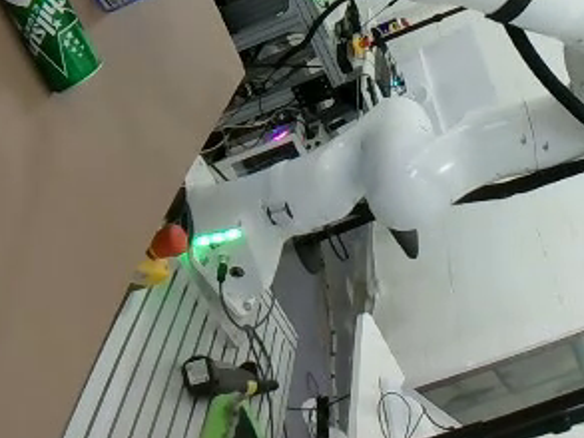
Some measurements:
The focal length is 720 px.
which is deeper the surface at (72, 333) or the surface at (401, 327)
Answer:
The surface at (401, 327).
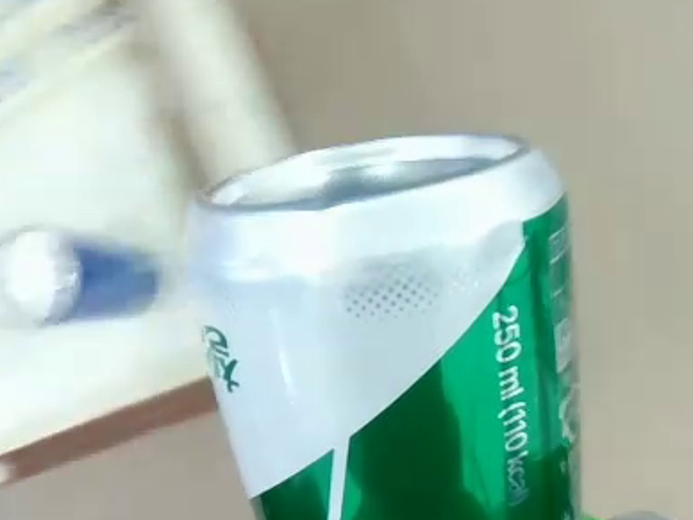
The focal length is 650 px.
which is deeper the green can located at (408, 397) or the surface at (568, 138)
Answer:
The surface at (568, 138).
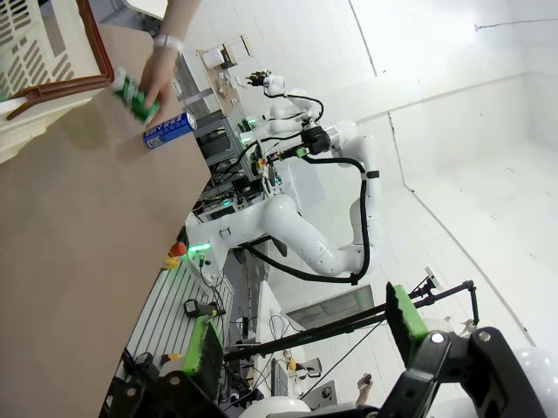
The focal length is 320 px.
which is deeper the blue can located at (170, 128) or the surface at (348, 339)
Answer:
The surface at (348, 339).
